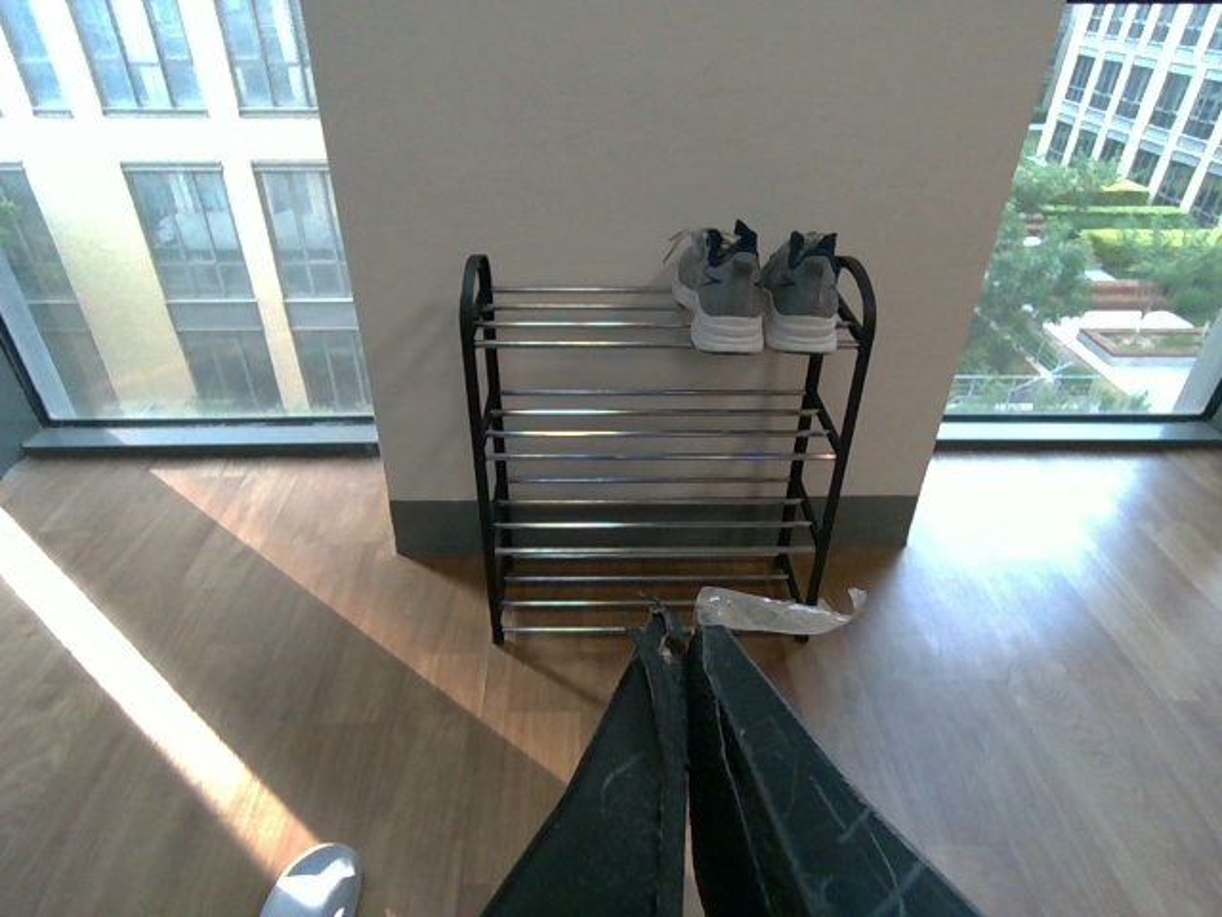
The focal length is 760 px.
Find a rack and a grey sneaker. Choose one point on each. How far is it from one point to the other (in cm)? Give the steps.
Rack: pixel (638, 486), depth ≈ 123.9 cm
Grey sneaker: pixel (799, 272), depth ≈ 80.8 cm
Gap across the image ≈ 28.3 cm
Depth gap = 123.9 − 80.8 = 43.1 cm
Straight-line distance = √(gap across the image² + depth gap²) = √(28.3² + 43.1²) = 51.6 cm
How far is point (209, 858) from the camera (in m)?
0.820
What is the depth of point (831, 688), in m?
1.018
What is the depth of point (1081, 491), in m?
1.434
